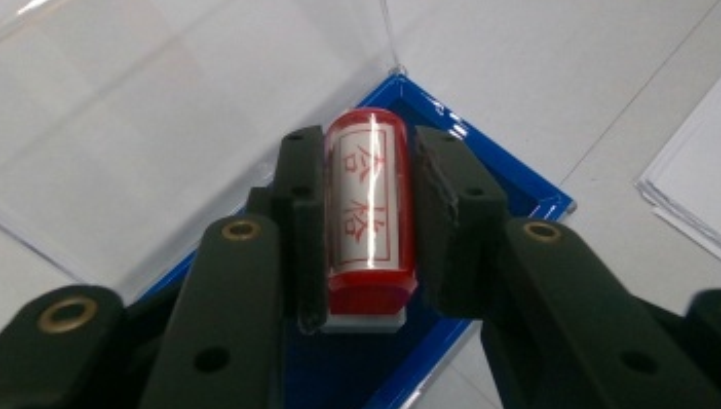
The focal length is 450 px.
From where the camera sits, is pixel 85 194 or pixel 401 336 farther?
pixel 85 194

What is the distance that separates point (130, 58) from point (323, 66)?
89 millimetres

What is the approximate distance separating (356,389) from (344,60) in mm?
139

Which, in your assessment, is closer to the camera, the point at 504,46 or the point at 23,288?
the point at 23,288

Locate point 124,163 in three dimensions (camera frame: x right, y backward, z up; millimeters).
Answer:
(-97, -177, 17)

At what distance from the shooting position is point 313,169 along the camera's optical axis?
9.3 centimetres

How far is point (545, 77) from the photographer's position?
0.20 meters

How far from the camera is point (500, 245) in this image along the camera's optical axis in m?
0.08

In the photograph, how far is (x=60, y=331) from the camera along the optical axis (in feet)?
0.18

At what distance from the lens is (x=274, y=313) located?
61 millimetres

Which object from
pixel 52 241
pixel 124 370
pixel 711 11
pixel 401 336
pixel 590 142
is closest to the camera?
pixel 124 370

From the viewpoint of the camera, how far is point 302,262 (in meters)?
0.09

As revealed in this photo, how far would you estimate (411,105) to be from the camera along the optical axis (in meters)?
0.18

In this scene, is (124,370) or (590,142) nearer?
(124,370)

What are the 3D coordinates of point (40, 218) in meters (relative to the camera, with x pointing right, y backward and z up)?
(-0.126, -0.167, -0.006)

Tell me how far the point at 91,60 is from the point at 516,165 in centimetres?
19.1

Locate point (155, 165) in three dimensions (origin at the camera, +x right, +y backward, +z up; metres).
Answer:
(-0.084, -0.178, 0.016)

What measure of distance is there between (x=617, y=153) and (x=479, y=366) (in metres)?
0.10

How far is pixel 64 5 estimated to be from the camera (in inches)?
8.33

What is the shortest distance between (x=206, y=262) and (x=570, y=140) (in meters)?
0.17

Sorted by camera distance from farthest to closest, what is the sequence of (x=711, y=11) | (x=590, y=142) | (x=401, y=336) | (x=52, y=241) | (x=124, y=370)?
(x=711, y=11) > (x=590, y=142) > (x=52, y=241) > (x=401, y=336) > (x=124, y=370)

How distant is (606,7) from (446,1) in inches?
2.95

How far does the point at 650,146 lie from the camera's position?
0.612 feet
